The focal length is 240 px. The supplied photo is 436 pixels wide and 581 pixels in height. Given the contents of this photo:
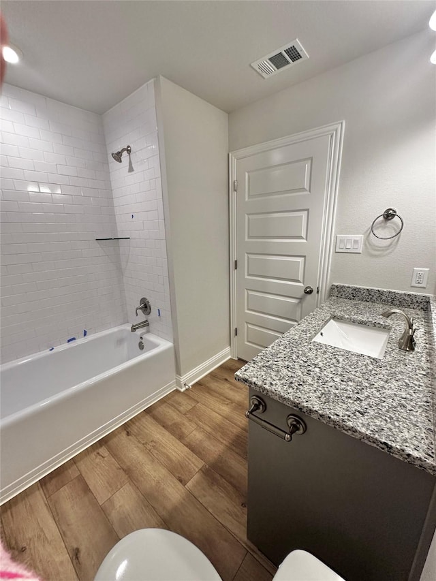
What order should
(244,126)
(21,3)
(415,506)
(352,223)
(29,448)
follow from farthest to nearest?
(244,126), (352,223), (29,448), (21,3), (415,506)

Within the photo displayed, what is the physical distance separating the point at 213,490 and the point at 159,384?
909mm

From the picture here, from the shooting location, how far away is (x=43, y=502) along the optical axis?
1303 millimetres

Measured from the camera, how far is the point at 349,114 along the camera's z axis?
1.56 metres

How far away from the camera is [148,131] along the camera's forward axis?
177cm

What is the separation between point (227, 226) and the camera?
2.33 m

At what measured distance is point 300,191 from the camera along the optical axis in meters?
1.85

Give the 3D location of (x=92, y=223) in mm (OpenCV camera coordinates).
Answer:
(-1153, -619, 2189)

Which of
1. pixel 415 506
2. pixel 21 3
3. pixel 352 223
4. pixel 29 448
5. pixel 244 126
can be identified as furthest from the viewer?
pixel 244 126

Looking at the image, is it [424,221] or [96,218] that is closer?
[424,221]

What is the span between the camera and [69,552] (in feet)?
3.62

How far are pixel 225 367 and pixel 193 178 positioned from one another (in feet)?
5.98

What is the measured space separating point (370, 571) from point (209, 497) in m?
0.80

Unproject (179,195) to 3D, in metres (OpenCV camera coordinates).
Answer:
(-0.30, -0.73, 1.84)

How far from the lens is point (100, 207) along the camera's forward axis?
2.23 metres

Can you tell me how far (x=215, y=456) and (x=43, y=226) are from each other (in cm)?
212

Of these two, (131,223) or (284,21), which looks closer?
(284,21)

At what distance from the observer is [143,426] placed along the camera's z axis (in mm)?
1780

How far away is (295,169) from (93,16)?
1433 millimetres

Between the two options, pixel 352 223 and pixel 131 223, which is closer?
pixel 352 223

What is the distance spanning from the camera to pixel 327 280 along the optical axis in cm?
184

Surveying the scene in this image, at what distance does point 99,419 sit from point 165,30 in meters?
2.37

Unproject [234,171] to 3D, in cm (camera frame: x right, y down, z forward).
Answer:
(15, -109, 218)
